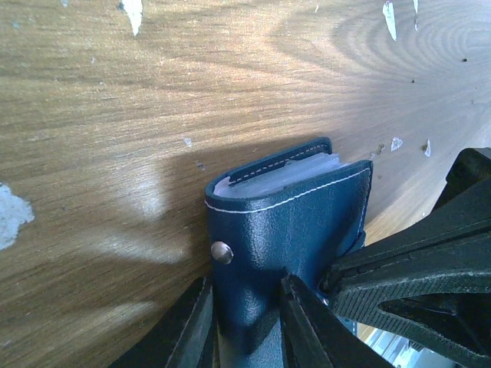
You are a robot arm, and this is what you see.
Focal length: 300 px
Which way must you shift to be aligned with the card holder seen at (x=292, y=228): left or right?
Answer: right
Gripper frame: the card holder's up/down offset from the tool axis in millimetres? Just the number. Positive means up.
Answer: 23
